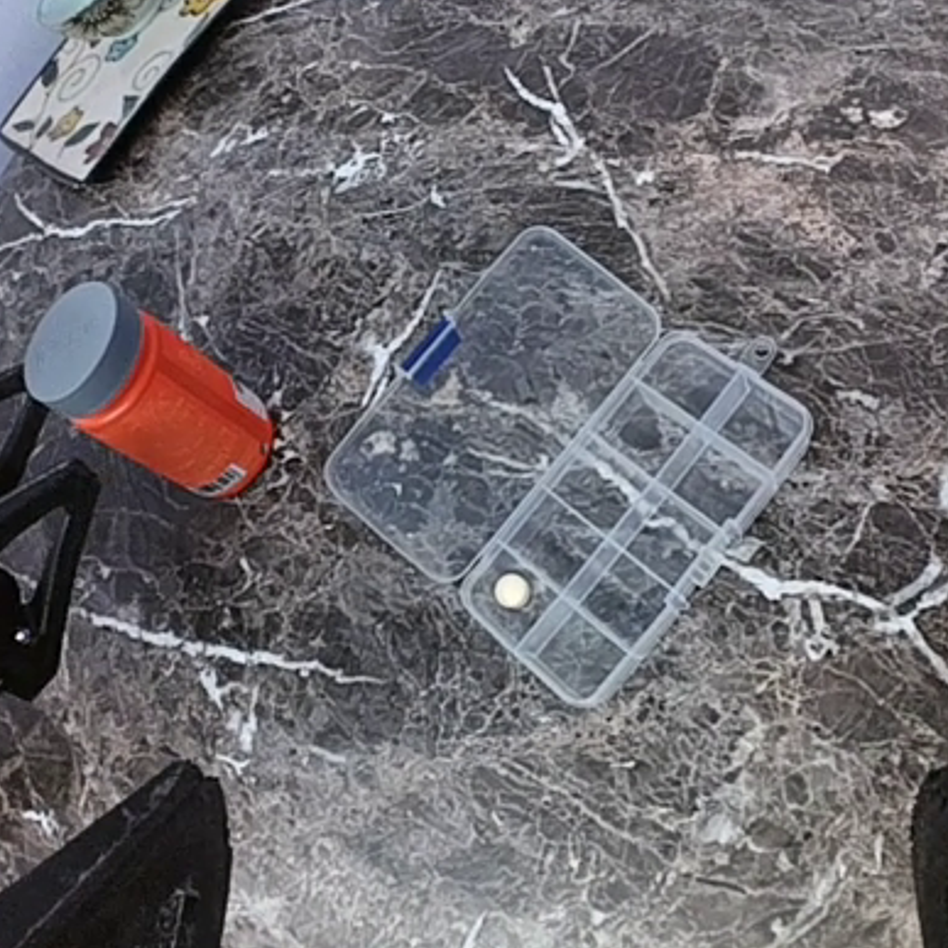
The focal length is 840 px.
Input: Suppose the orange bottle at pixel [135, 388] is moved to where the lid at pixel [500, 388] now sits. Which way does it go in the image, right or left? Format: JSON
Output: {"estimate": "right"}
Input: To pan the camera from the orange bottle at pixel [135, 388] toward the lid, which way should it turn, left or right? Format: JSON
Output: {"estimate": "right"}
